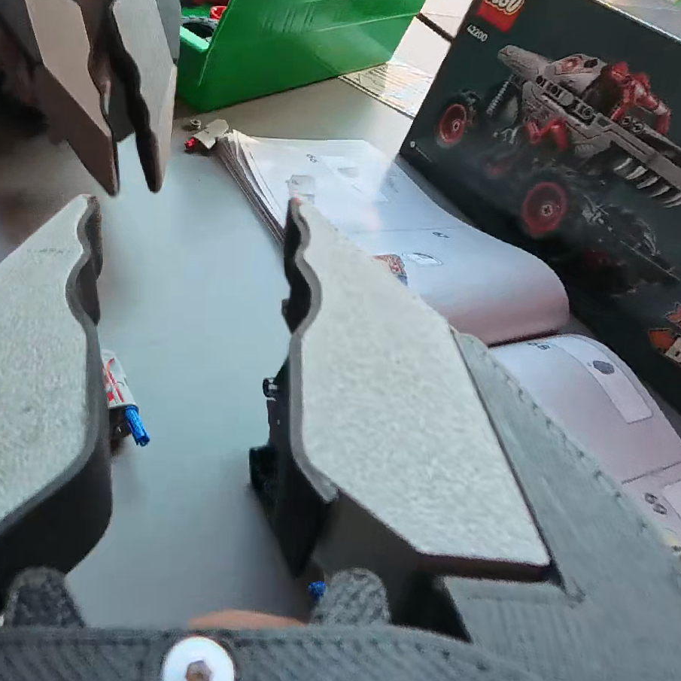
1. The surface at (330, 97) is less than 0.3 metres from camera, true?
No
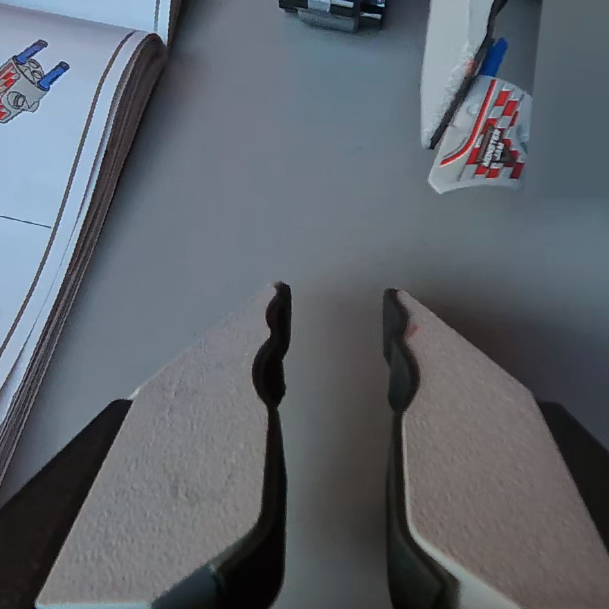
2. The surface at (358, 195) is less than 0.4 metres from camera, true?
Yes
